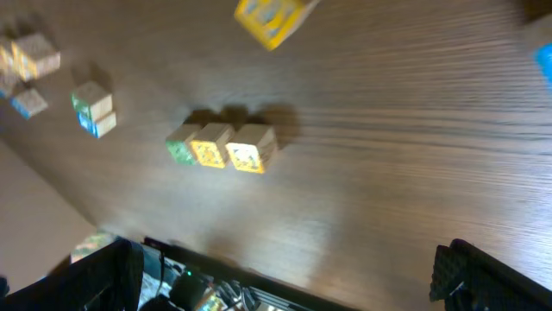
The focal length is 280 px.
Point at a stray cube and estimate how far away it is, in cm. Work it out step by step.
Location: (213, 136)
Edge pixels: (207, 165), (215, 123)
Apparent span = √((215 − 207)² + (165 − 123)²) = 43 px
Actual span ≈ 4.2 cm
Depth = focal length × actual span ÷ apparent span = 280 × 4.2 ÷ 43 = 27.3 cm
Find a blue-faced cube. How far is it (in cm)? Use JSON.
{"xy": [29, 104], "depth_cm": 42.8}
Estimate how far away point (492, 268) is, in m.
0.068
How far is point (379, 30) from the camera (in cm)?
15.8
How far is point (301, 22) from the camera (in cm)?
17.0
